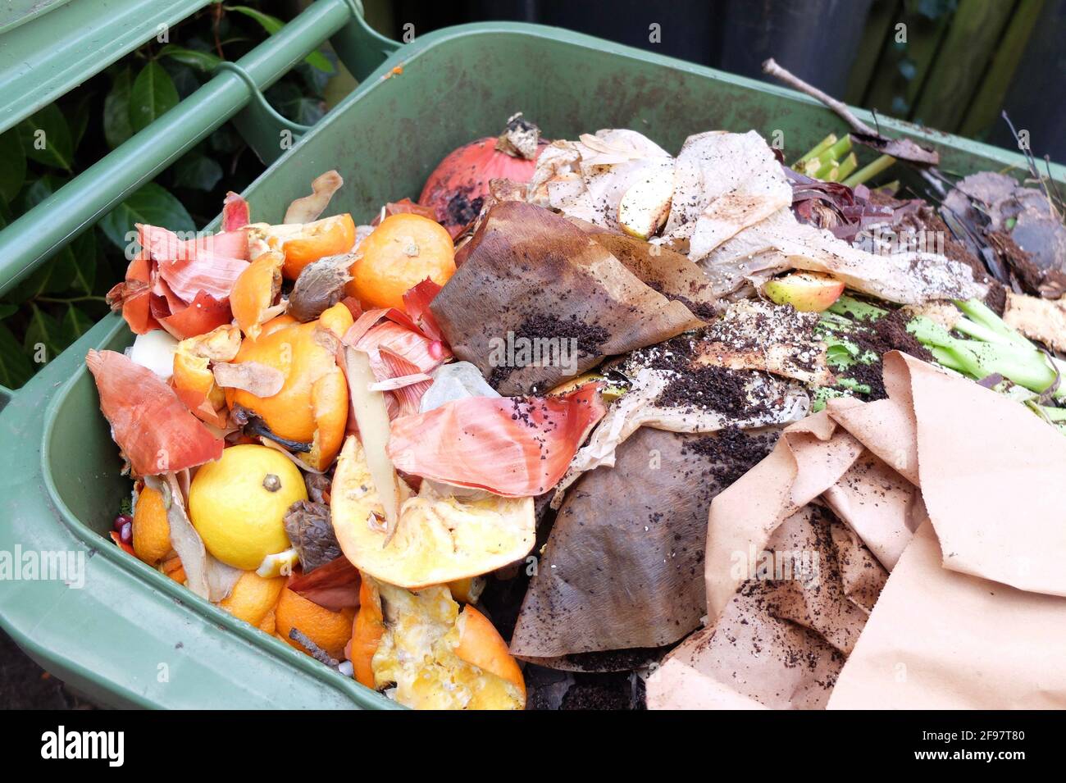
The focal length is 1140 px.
### What depth does the camera see the pomegranate at?
~77.3 centimetres

### Please determine how far apart the wooden stick seen at (817, 96) and the whole orange seen at (401, 260) are.
~34.0 centimetres

### please estimate depth for the wooden stick seen at (817, 96)
~79.2 centimetres

### Which is the more distant of the point at (430, 68) and the yellow lemon?
The point at (430, 68)

### Tell me which of the whole orange seen at (401, 260) and the orange peel seen at (425, 530) sits nearer to the lens.
The orange peel

### What distance is the point at (1011, 436) from the camera at?
~53.4 centimetres

### What's the distance from my viewpoint to the point at (120, 416)?
~57.7 centimetres

### Please tell me the depth of the point at (29, 590) as seen from the camera.
~51.4 centimetres

